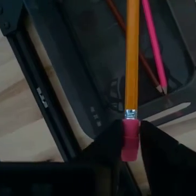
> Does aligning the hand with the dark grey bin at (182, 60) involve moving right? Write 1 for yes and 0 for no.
1
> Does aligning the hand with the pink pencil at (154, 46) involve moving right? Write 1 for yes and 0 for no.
1
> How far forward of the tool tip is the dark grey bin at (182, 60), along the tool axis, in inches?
Close to 4.6 in.
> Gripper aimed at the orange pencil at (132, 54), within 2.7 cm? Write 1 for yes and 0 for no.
0
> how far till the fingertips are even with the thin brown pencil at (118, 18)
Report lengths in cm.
About 13.9 cm, forward only.
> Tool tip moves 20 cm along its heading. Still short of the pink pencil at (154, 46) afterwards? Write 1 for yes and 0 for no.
0
